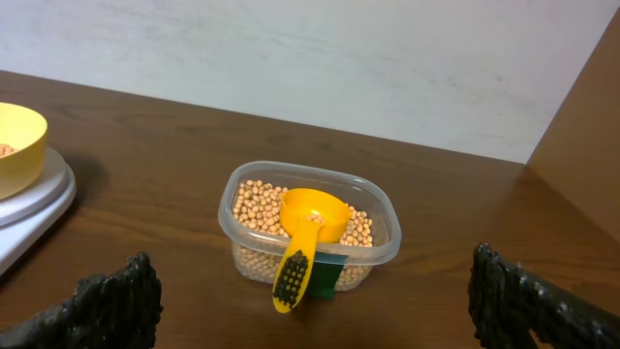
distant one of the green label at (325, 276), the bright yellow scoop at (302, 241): green label
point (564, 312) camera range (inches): 2.4
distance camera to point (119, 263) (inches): 10.9
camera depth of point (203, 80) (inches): 22.5
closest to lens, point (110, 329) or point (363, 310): point (110, 329)
